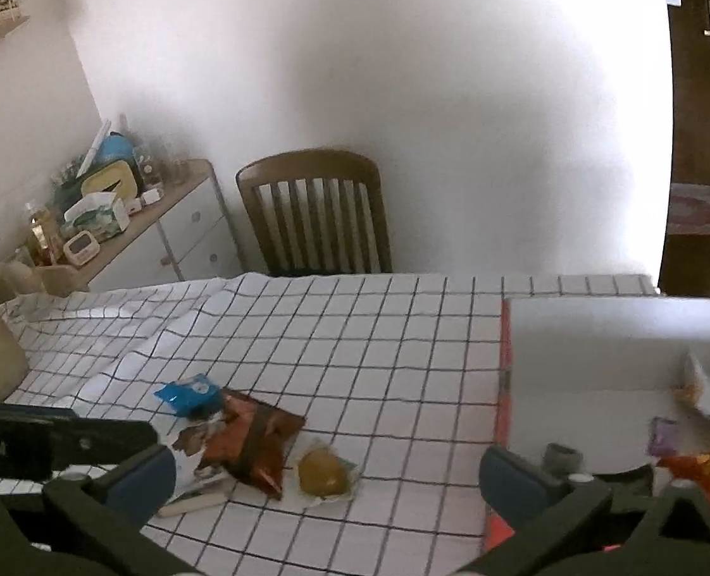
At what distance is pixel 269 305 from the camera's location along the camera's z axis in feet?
2.129

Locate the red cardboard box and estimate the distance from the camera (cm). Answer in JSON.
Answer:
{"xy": [637, 352], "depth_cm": 37.3}

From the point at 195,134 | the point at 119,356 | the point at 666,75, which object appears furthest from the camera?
the point at 195,134

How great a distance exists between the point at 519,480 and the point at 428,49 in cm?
111.7

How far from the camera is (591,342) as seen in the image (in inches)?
15.09

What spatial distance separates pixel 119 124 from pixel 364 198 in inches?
32.23

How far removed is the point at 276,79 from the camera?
3.739 feet

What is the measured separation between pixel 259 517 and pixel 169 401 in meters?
0.188

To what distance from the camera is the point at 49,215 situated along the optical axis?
2.879 ft

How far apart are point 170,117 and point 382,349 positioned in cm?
109.2

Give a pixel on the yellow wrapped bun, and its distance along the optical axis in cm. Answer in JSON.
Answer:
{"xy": [323, 471], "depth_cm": 36.9}

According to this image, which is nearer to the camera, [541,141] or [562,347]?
[562,347]

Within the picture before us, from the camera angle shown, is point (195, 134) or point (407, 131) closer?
point (407, 131)

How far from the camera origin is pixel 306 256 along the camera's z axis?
1.384 metres

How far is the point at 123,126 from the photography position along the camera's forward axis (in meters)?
1.291

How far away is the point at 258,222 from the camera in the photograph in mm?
1351

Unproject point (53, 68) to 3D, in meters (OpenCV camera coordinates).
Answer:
(-0.865, -0.680, 1.071)

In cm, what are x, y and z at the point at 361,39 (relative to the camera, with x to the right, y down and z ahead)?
(2.3, -61.1, 103.9)

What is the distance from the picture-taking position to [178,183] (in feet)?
4.151
